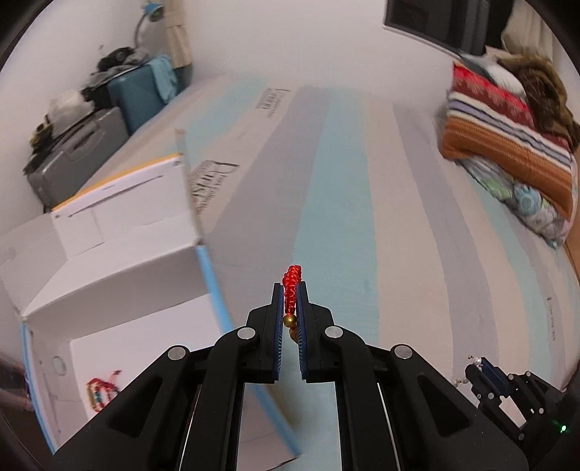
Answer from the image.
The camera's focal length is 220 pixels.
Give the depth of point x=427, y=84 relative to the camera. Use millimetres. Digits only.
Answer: 744
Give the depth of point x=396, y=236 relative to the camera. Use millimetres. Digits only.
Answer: 404
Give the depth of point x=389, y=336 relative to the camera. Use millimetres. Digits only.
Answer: 281
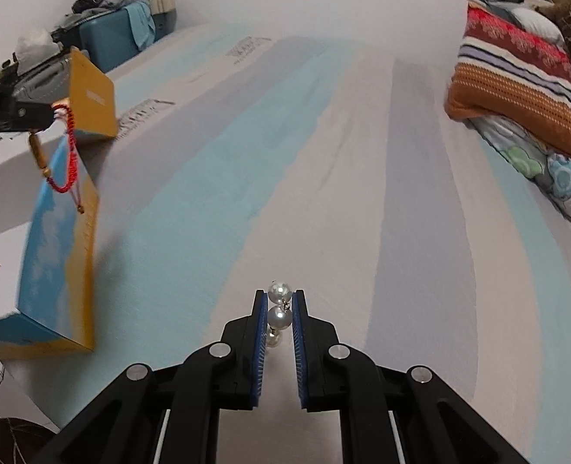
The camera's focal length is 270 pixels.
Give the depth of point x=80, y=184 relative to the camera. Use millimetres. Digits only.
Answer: 258
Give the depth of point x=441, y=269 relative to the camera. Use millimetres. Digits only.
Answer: 294
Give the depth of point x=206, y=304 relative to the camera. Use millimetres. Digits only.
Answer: 247
